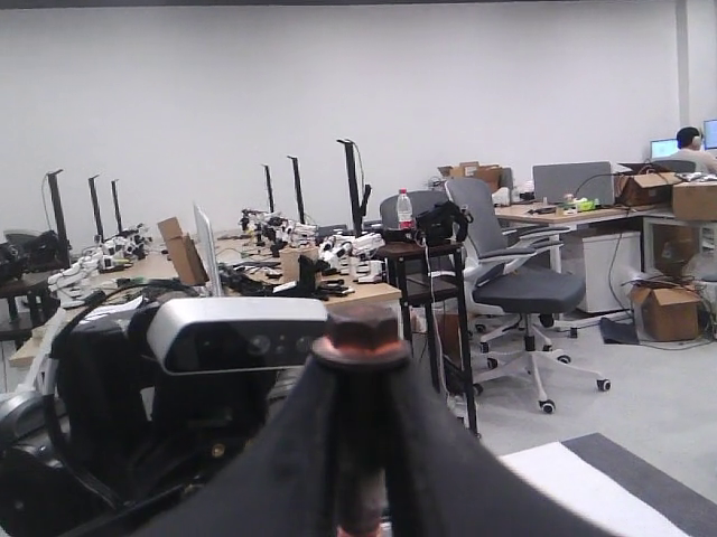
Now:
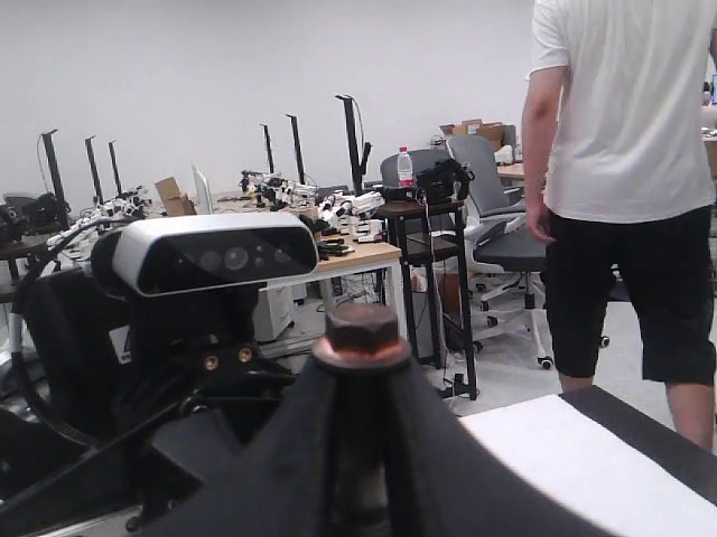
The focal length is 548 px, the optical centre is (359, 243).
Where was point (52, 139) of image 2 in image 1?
[57, 179]
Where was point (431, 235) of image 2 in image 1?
[431, 276]
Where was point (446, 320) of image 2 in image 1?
[446, 362]
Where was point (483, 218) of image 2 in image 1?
[482, 260]
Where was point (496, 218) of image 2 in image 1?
[495, 260]
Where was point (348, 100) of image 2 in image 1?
[349, 144]
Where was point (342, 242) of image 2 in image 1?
[342, 282]
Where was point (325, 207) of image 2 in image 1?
[325, 248]
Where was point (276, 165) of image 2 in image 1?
[276, 204]
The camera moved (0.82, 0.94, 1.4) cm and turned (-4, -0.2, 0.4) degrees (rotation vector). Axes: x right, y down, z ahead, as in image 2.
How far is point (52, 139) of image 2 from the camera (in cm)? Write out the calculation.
Same point in image 1: (57, 179)
Lens distortion: small
With the camera's turn undone = (57, 179) rotated by (4, 0.2, -0.4) degrees = (56, 142)
Disparity in x = 56 − 52 = 4 px, too small to triangulate
Depth ≈ 235.9 cm
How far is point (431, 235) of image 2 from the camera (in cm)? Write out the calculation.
Same point in image 1: (431, 276)
Lens distortion: small
With the camera's turn undone = (431, 276) rotated by (4, 0.2, -0.4) degrees = (433, 237)
Disparity in x = 433 − 431 = 2 px, too small to triangulate
Depth ≈ 221.8 cm
